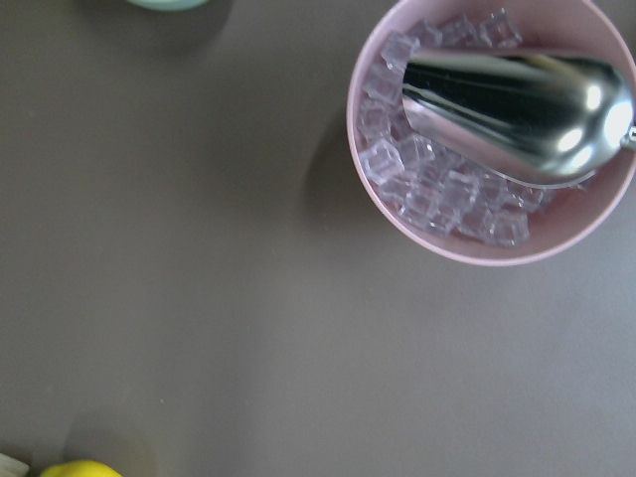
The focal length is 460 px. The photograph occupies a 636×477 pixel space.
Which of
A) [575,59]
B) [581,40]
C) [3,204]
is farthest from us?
[3,204]

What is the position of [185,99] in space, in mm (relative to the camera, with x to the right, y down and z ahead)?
(-111, -114, 382)

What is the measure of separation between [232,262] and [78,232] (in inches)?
5.09

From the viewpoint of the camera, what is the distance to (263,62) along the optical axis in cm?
38.4

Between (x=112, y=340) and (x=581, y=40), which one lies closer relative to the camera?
(x=581, y=40)

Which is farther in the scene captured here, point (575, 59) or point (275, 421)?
point (275, 421)

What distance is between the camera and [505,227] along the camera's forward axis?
333 millimetres

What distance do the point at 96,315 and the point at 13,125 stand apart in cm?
17.1

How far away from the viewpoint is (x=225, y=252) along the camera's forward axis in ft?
1.26

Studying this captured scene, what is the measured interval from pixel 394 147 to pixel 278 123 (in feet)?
0.36

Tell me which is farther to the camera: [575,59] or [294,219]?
[294,219]

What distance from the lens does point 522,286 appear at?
0.40 metres

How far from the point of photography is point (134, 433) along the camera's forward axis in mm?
385

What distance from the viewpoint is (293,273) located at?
1.272ft

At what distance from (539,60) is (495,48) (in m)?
0.04

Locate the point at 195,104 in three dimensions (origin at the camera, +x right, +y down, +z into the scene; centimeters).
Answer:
(-10.3, -11.0, 38.2)

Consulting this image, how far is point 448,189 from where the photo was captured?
33.9cm

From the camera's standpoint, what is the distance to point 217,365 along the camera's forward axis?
1.268ft

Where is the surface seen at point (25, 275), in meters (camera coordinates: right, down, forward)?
(-0.243, 0.032, 0.380)

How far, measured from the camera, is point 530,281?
0.40 metres

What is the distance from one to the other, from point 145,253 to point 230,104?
143 millimetres

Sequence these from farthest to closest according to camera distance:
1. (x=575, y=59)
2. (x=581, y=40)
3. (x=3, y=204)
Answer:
(x=3, y=204), (x=581, y=40), (x=575, y=59)

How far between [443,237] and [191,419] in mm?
256
